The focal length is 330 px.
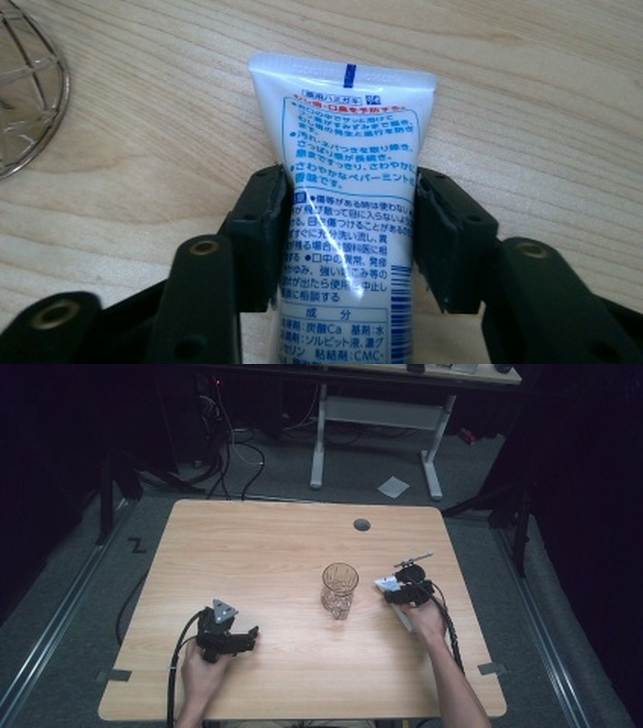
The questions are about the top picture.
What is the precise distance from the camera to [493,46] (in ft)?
0.408

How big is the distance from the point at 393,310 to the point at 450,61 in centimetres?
9.5

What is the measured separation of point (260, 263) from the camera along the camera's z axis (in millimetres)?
70

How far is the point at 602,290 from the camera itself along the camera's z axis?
0.107 meters

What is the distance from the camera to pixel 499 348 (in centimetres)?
6.2

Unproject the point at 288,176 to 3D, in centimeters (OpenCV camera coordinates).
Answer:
(-0.8, -0.1, 8.5)

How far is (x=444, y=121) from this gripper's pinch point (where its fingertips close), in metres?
0.046

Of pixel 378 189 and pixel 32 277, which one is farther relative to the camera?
pixel 32 277

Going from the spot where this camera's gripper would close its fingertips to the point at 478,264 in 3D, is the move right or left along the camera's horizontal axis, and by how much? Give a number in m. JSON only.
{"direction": "right", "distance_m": 0.024}

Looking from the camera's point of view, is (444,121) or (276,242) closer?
(276,242)

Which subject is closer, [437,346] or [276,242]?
[276,242]

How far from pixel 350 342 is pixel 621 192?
4.40 inches

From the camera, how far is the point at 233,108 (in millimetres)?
120

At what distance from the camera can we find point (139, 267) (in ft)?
0.357

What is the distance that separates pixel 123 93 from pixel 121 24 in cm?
2.9

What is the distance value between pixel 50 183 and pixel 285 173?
0.090 meters

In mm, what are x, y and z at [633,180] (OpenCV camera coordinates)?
(109, 0, 114)

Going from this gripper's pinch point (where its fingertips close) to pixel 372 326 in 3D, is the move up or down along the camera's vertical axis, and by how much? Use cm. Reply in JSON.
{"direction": "down", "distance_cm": 2.4}

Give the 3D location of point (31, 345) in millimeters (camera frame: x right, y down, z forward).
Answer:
(-41, 23, 46)

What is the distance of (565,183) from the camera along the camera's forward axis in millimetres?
114

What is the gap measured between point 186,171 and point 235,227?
57 millimetres

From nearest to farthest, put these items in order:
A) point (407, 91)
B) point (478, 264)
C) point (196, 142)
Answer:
point (478, 264)
point (407, 91)
point (196, 142)

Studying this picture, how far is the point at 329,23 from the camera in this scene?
126 millimetres

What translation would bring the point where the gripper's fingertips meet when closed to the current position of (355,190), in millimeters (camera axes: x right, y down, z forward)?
(-1, -4, -33)

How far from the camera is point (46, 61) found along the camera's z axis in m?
0.111

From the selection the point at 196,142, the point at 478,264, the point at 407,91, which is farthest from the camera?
the point at 196,142

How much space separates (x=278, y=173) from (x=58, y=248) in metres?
0.084
